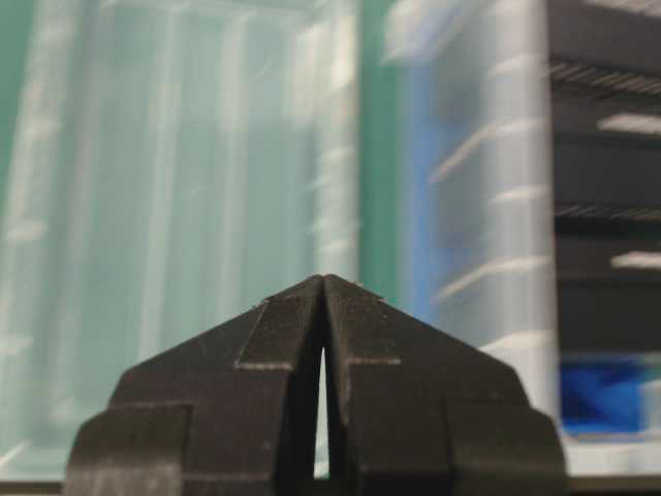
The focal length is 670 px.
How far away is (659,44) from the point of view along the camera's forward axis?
1.235 feet

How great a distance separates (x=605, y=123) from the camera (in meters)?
0.353

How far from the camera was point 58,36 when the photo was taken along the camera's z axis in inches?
16.61

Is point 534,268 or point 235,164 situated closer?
point 534,268

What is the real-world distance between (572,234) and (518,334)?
3.80 inches

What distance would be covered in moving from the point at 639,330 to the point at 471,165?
0.378ft

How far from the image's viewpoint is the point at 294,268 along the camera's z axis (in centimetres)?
40.2

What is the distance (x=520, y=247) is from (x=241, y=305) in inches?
6.94

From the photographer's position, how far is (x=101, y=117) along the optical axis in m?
0.411

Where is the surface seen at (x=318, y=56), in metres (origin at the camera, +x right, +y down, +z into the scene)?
(-0.005, -0.132, 0.441)

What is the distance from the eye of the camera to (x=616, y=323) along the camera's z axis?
1.066 ft

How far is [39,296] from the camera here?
1.187 feet

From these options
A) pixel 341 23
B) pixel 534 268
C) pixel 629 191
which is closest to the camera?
pixel 534 268

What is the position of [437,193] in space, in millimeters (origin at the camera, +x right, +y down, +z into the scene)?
(62, -36, 377)

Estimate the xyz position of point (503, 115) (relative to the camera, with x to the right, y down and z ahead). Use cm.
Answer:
(7.6, -6.1, 28.7)

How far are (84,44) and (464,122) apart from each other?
0.247 meters

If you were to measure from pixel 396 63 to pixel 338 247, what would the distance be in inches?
5.14

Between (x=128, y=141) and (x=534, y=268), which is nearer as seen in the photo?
(x=534, y=268)

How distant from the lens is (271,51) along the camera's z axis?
0.437m

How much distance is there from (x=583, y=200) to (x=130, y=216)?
9.72 inches

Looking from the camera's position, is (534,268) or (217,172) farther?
(217,172)

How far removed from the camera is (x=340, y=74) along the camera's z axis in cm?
43.4

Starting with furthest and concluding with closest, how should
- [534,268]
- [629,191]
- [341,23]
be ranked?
[341,23]
[629,191]
[534,268]
